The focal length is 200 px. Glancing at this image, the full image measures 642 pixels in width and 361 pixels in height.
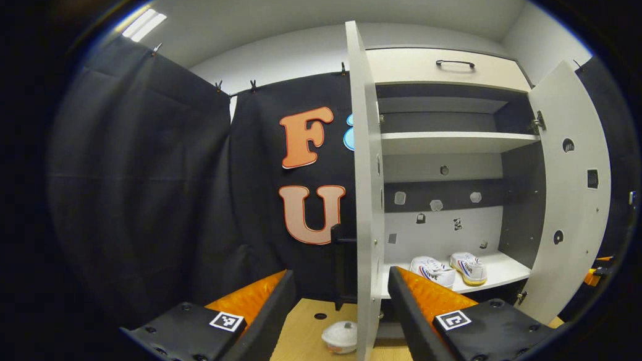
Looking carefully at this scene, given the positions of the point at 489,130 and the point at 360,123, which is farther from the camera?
the point at 489,130

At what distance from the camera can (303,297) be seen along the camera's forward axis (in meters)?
0.905

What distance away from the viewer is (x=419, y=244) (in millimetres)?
648

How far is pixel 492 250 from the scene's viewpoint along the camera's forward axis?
522 mm

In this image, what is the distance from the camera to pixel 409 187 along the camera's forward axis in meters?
0.680

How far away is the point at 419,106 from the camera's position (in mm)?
597

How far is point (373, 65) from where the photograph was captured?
437mm

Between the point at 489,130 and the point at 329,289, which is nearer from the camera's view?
the point at 489,130

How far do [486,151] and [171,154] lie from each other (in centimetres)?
129.4

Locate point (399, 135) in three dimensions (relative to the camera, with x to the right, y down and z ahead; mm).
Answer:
(195, -129, 457)

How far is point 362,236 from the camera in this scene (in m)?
0.186

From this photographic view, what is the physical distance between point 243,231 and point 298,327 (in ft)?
1.971

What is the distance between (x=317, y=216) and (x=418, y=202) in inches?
17.42

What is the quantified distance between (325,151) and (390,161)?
1.013ft

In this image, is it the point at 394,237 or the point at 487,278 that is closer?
the point at 487,278

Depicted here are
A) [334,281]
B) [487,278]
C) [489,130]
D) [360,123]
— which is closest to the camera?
[360,123]

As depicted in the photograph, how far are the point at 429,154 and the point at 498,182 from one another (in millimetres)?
327

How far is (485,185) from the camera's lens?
0.565 meters

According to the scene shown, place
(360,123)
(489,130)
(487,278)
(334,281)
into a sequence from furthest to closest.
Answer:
(334,281) → (489,130) → (487,278) → (360,123)

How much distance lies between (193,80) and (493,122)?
1.472m

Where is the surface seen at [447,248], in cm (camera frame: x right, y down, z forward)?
(47.8, 30.2, 60.6)

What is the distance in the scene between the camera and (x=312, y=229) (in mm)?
883

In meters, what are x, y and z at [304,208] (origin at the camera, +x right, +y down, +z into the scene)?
(-0.075, 0.146, 0.894)
